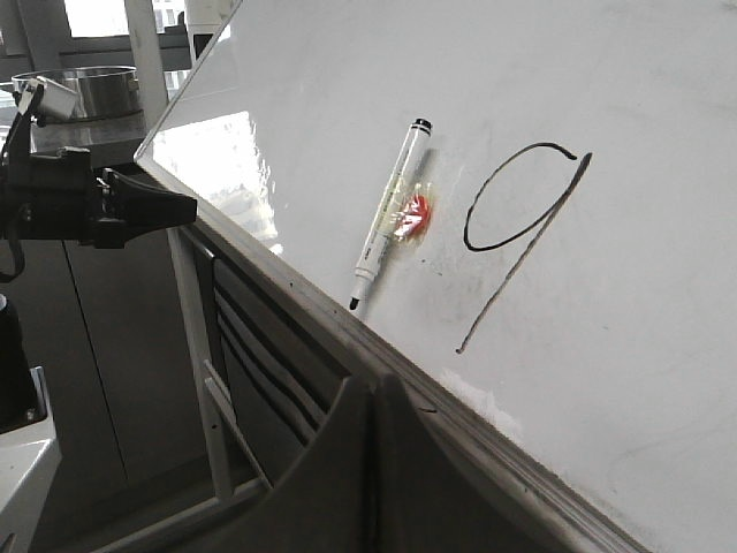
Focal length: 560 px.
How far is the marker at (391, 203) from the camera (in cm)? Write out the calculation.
Real span ≈ 13.6 cm
Opposite edges: (351, 309), (423, 120)
Span in the image = √((423 − 351)² + (309 − 120)²) = 202 px
Distance from the camera = focal length × real span / span in the image = 560 × 13.6 / 202 = 37.7 cm
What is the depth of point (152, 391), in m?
1.187
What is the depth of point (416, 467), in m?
0.079
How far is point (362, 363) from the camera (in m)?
0.350
